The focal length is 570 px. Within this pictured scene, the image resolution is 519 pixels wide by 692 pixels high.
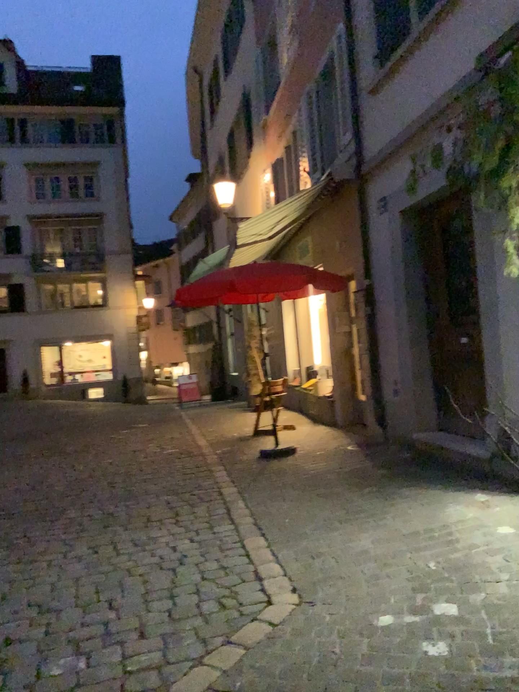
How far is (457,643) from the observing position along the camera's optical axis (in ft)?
7.54

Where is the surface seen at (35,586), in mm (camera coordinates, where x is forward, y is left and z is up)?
(3291, 1278, -1421)

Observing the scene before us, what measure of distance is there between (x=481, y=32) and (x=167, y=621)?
4295mm

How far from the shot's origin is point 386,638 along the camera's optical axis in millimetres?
2400

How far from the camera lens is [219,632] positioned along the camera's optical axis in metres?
2.62

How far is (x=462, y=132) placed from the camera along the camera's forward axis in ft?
12.6

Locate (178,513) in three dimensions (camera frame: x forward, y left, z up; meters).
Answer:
(4.44, 0.62, -1.35)

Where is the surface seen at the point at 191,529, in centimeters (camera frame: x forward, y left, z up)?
(405, 47, -135)

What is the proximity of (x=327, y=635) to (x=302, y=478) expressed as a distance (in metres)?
2.52

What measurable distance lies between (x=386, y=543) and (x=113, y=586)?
5.20 feet

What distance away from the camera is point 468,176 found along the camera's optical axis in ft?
12.4

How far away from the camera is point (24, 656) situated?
2.55m

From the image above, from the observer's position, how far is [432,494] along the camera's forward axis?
4.11m

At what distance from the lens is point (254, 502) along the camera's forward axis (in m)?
4.48

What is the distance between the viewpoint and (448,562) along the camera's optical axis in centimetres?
302
